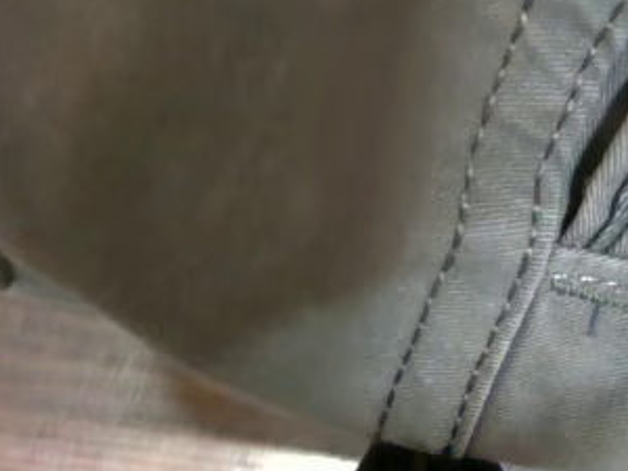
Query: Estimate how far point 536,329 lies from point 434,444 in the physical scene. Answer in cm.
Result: 1.9cm
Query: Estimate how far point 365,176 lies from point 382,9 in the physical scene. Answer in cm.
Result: 2.0cm
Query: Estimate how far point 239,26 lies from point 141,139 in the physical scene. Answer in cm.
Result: 1.8cm
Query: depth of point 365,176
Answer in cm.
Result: 8.3cm
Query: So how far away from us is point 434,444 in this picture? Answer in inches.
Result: 3.3in
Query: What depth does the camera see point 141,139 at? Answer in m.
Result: 0.085m
